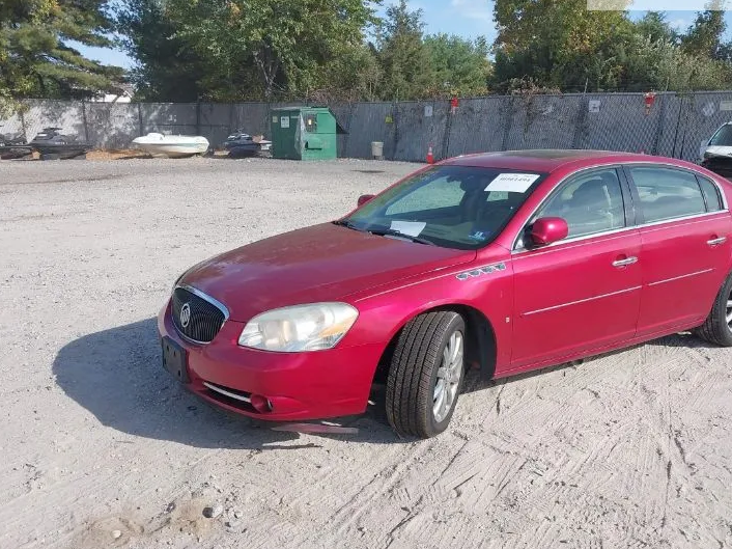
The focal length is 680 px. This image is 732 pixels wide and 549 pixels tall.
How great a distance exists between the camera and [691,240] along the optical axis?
15.4 ft

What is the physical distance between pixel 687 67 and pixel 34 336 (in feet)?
89.3

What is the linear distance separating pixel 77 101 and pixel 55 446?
3425 cm

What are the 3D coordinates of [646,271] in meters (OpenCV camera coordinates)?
(1.85, -0.02, 4.43)

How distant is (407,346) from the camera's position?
11.5ft

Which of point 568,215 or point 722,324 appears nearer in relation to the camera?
point 568,215

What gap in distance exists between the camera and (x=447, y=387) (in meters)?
3.75

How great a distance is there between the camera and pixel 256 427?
3.78 metres

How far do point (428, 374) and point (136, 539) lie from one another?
5.05 feet

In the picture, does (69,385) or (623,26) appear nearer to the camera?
(69,385)

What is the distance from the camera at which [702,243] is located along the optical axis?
15.6 ft

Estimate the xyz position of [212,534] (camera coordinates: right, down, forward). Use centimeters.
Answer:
(-66, 112, 295)

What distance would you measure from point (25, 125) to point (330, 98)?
13998 mm

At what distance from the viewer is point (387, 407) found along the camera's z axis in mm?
3573

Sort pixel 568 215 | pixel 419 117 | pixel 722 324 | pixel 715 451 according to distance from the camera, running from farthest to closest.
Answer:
pixel 419 117 → pixel 722 324 → pixel 568 215 → pixel 715 451

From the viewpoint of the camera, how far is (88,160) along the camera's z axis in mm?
26283

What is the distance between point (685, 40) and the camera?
111ft

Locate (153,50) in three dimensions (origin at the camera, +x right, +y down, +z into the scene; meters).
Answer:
(-11.68, -12.35, 38.40)

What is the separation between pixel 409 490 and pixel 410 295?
0.97m

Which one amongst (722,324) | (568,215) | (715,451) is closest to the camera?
(715,451)

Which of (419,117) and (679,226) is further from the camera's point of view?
(419,117)

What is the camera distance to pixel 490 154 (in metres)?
5.18

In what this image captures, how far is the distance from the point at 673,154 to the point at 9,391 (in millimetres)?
19925
